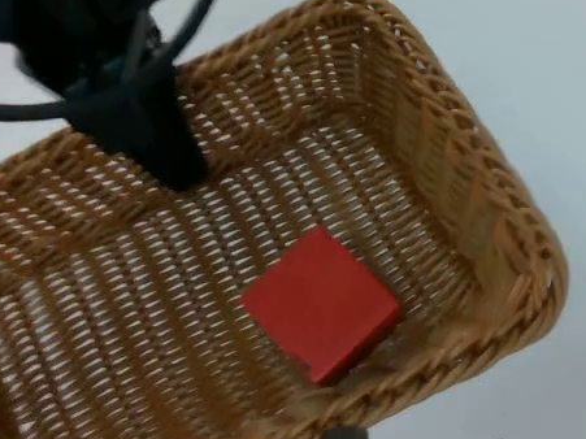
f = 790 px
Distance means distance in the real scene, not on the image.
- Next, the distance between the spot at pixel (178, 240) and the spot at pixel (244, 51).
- 13.4 centimeters
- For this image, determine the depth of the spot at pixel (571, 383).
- 50.3 centimeters
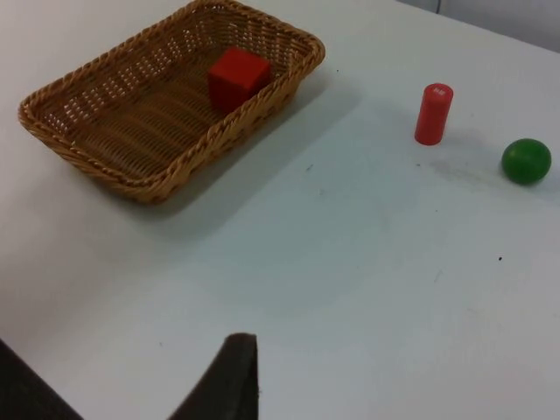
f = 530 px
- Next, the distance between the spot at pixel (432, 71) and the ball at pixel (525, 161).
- 20.5 centimeters
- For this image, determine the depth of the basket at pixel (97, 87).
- 58.3 centimeters
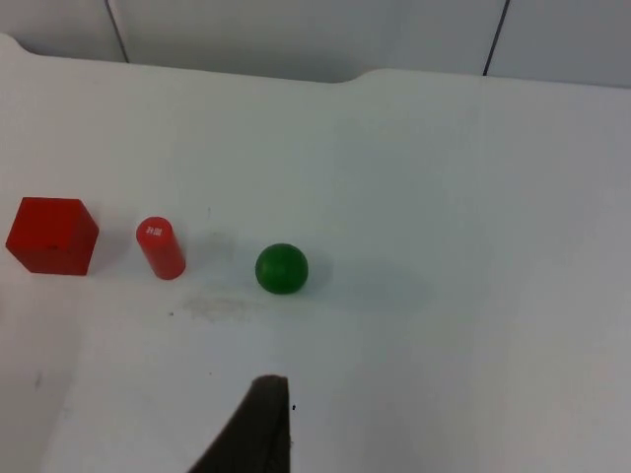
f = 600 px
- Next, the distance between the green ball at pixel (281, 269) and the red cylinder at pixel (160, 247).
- 9.8 centimeters
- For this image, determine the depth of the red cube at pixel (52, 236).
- 49.1 centimeters
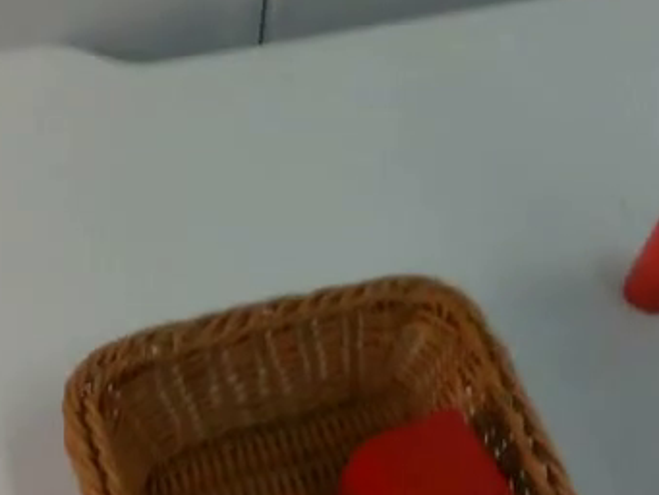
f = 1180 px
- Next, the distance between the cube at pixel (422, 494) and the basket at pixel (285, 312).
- 10.3 centimeters
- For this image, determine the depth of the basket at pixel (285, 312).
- 52.1 centimeters
